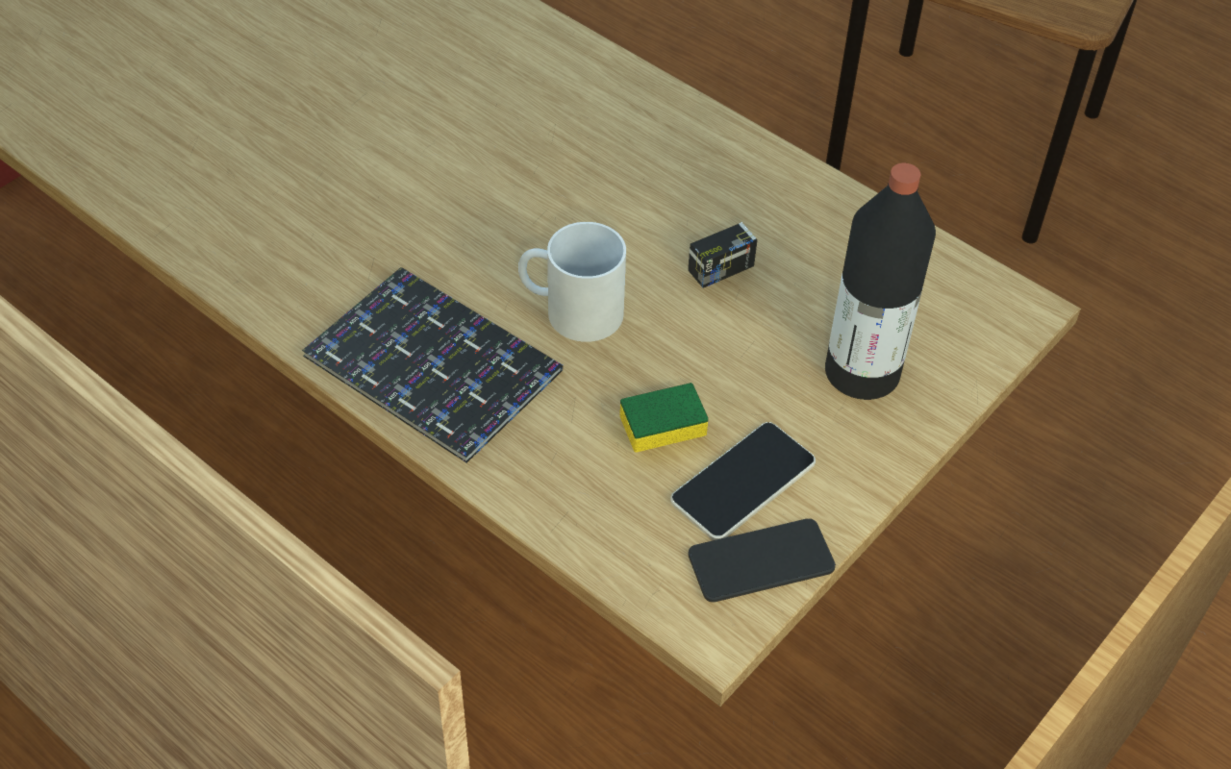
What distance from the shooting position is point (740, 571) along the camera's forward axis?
169.9cm

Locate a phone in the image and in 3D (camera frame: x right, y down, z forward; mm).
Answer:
(742, 481), at (139, 105, 1774)

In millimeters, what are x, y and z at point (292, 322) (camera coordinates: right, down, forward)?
(-380, -73, 1916)

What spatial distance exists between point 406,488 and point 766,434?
86.9 cm

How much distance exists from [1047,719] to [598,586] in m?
0.484

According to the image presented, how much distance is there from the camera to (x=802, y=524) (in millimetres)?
1739

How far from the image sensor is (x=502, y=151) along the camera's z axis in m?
2.112

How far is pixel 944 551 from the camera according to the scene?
2.473 meters

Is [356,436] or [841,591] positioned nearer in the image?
[841,591]

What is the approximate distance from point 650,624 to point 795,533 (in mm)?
191

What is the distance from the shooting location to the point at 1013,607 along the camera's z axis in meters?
2.412

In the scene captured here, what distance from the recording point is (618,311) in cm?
189.9

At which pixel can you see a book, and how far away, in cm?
[433, 363], 186.7 cm

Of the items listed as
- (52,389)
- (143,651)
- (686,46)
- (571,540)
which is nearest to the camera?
(52,389)

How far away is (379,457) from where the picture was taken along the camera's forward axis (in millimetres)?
2562

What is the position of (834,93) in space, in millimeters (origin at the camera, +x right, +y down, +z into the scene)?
(422, -562, 3143)

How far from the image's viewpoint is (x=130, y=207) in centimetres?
203.2

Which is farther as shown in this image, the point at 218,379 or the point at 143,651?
the point at 218,379

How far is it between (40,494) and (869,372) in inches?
34.90
